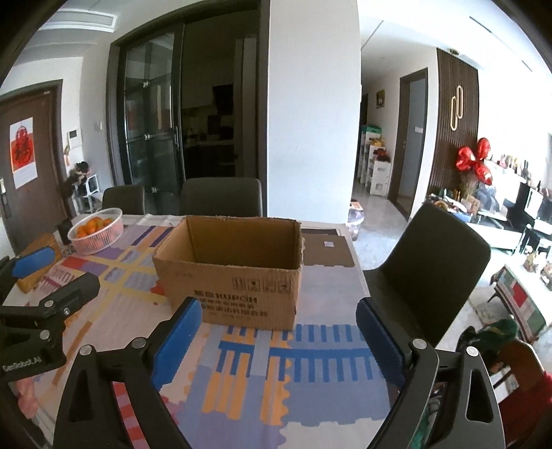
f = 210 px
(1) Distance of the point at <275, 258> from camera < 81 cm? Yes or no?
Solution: Yes
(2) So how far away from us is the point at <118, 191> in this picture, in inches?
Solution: The camera is 32.6 in from the point at <118, 191>.
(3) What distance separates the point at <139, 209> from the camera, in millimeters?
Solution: It's about 817 mm away.
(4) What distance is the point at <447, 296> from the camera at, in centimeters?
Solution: Roughly 47.0 cm from the viewpoint.
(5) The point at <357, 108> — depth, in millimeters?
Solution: It's roughly 1106 mm from the lens.
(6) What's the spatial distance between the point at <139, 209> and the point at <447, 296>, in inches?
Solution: approx 48.5 in
